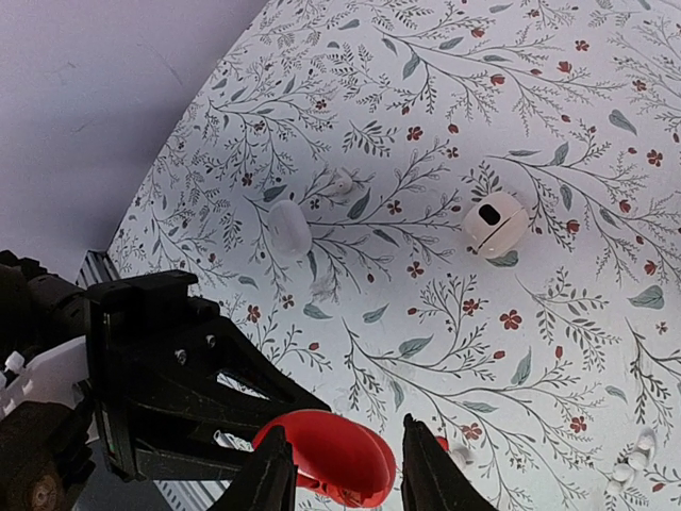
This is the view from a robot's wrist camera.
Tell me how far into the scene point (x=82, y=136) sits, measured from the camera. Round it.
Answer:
48 cm
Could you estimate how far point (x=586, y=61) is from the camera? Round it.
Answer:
27 cm
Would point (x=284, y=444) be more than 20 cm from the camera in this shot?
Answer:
nope
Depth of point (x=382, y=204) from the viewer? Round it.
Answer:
34 cm
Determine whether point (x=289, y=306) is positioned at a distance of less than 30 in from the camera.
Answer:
yep
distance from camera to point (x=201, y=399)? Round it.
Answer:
12 cm
